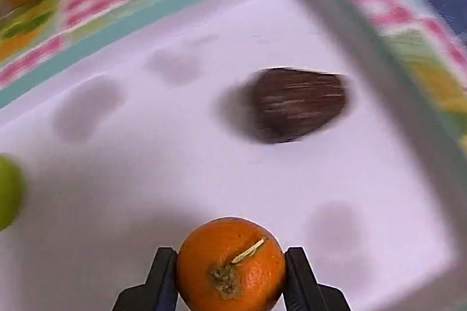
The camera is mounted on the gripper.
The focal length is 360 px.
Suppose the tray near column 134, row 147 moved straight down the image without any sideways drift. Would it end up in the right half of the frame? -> no
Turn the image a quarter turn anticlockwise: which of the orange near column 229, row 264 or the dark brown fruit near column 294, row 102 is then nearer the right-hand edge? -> the orange
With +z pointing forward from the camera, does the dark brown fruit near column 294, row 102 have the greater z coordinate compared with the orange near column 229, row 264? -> yes
